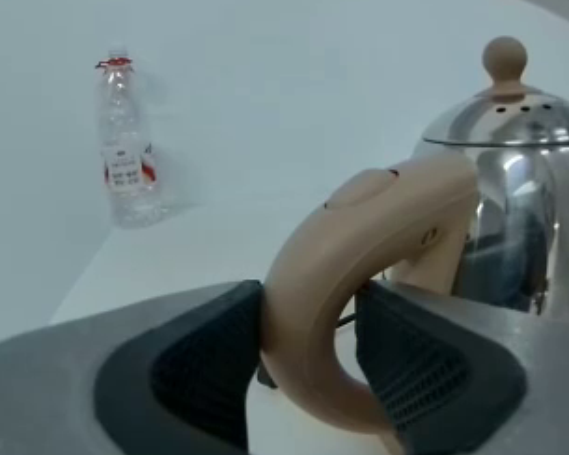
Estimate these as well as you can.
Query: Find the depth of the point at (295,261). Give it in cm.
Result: 10.8
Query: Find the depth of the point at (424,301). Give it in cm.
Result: 9.1
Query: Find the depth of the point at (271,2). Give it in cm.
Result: 41.5
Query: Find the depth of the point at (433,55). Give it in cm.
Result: 52.6
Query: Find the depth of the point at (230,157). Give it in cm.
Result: 53.3
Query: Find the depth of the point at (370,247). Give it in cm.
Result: 10.4
